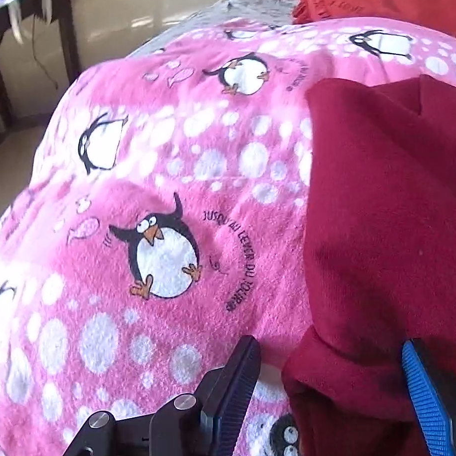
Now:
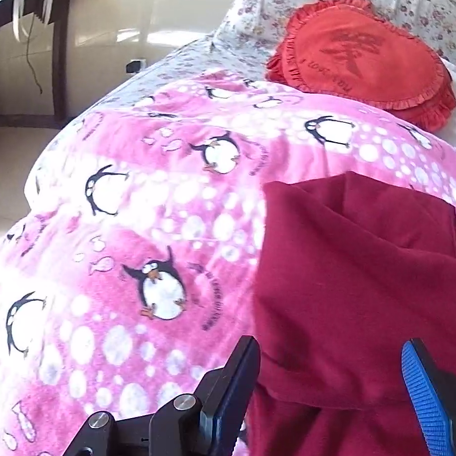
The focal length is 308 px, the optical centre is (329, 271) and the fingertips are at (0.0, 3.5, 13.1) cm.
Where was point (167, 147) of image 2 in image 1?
[174, 79]
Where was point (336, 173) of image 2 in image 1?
[406, 79]
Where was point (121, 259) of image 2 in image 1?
[109, 218]
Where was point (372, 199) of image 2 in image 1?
out of view
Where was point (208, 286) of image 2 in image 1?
[234, 242]
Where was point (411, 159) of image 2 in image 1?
out of view
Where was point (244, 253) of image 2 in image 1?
[285, 191]
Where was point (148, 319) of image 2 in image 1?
[141, 300]
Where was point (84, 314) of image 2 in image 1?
[56, 301]
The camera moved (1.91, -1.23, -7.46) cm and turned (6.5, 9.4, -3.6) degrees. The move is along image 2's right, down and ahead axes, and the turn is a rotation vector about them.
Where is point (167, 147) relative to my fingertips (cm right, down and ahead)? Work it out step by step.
Same point in image 1: (174, 79)
Lens distortion: too large to triangulate
Depth ~ 23.6 cm
Right of the camera ~ -14.8 cm
Down from the camera ~ -11.3 cm
Offset = (right, down, depth) - fingertips = (-14.8, -11.3, 23.6) - (0.0, 3.5, 13.1) = (-14.8, -14.8, 10.5) cm
Would the fingertips close on that exact spot? no
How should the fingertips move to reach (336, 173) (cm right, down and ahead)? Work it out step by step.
Same point in image 1: (406, 79)
Lens distortion: too large to triangulate
Depth ~ 27.0 cm
Right of the camera ~ 0.6 cm
Down from the camera ~ -8.9 cm
Offset = (right, down, depth) - fingertips = (0.6, -8.9, 27.0) - (0.0, 3.5, 13.1) = (0.6, -12.4, 13.9) cm
Would the fingertips close on that exact spot? no
